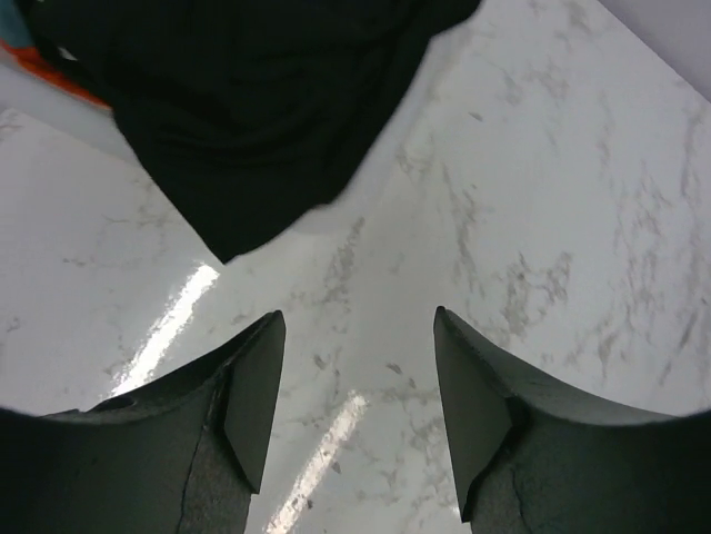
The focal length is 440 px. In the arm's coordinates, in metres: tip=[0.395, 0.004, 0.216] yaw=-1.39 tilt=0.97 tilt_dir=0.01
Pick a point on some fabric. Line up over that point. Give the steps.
Fabric: pixel (252, 105)
Going straight down, the gripper lands at: (300, 309)
Offset right in the image ≈ -0.037 m
Offset up in the image ≈ 0.115 m
Image right, in the arm's axes = (cos(yaw), sin(yaw)) = (cos(-1.39), sin(-1.39)) = (0.180, -0.984)
Image up, in the arm's axes = (-sin(yaw), cos(yaw)) = (0.984, 0.180)
Move = offset right * image right + offset up * image up = -0.037 * (0.180, -0.984) + 0.115 * (0.984, 0.180) = (0.106, 0.057) m
New position = tip + move = (0.395, 0.004) + (0.106, 0.057) = (0.501, 0.061) m
Length of the move = sqrt(0.106^2 + 0.057^2) = 0.120 m
Lined up before the move (within 0.02 m)? 0.120 >= 0.02, so no
